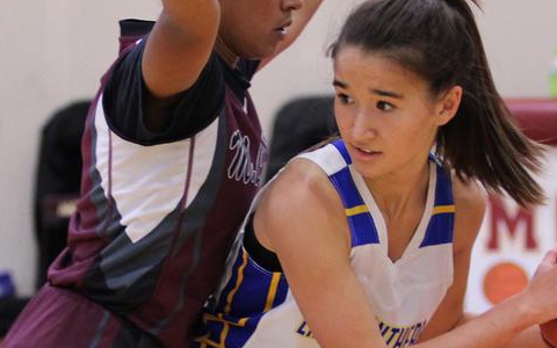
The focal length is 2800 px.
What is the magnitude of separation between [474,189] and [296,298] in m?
0.69

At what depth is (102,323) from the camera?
189 inches

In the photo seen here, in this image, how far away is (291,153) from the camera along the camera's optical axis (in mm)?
13352

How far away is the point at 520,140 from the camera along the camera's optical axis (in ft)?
17.1

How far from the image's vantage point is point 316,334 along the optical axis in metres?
4.72

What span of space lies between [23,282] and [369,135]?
385 inches

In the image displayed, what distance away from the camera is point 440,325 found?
556 centimetres

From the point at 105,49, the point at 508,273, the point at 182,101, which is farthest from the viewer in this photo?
the point at 105,49

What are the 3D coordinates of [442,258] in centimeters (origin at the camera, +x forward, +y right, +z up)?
(516, 30, -16)

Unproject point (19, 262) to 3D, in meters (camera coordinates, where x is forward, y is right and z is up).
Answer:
(14.33, -1.33, -0.45)

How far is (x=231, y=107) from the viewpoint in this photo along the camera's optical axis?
4.83 m

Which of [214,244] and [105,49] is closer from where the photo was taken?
[214,244]

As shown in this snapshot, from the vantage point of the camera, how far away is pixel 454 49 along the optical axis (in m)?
4.89

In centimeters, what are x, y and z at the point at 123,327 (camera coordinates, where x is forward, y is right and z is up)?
(482, -27, -26)

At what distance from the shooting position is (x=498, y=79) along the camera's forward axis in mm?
14044

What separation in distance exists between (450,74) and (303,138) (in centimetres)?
842

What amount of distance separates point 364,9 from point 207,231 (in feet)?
1.59

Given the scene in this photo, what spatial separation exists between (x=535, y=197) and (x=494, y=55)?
904 centimetres

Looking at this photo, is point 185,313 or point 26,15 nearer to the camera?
point 185,313

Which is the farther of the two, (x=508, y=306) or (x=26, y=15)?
(x=26, y=15)

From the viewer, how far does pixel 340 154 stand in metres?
4.97

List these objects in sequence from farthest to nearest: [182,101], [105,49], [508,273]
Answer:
[105,49] > [508,273] > [182,101]

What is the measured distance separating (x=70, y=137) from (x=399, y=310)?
875 centimetres
